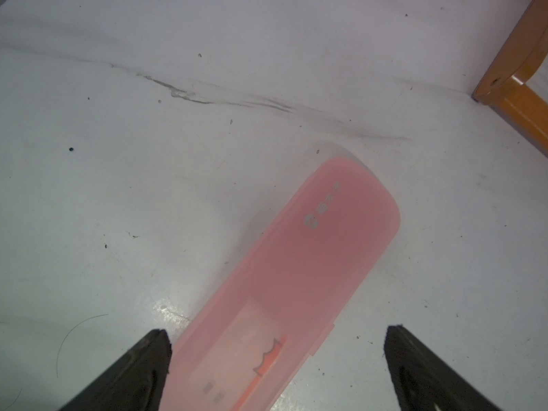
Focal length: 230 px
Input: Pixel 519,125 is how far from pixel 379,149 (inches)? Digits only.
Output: 4.5
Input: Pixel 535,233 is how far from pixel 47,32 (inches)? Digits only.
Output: 16.4
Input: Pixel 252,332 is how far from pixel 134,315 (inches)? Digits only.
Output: 3.3
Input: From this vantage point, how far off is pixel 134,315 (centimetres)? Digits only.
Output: 15.9
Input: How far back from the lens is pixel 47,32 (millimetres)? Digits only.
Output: 164
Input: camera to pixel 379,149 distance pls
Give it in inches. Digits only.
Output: 7.5
